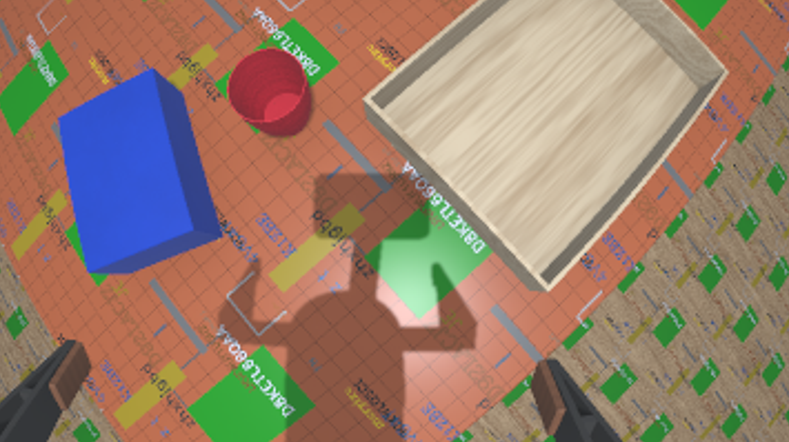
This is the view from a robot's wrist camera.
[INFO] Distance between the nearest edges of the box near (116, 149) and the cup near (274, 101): 6 centimeters
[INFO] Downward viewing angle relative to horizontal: 84°
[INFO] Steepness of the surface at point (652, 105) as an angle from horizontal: 0°
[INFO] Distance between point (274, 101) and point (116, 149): 14 centimeters
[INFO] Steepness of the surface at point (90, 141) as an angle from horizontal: 0°
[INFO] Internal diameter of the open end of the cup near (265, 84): 6 centimeters
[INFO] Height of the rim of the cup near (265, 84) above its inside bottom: 7 centimeters
